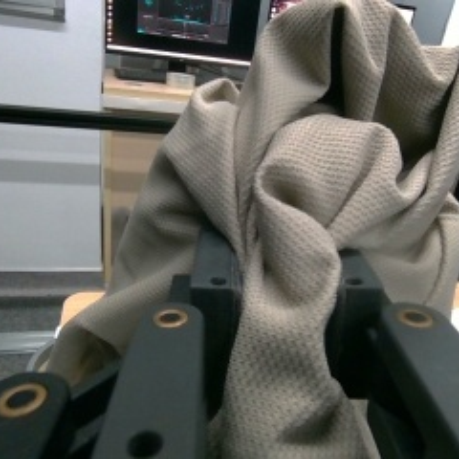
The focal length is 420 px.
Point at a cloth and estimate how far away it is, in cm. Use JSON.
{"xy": [318, 209], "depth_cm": 8.9}
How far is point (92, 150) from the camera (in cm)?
138.3
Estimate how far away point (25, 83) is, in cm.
123.2
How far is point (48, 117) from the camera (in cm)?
102.5
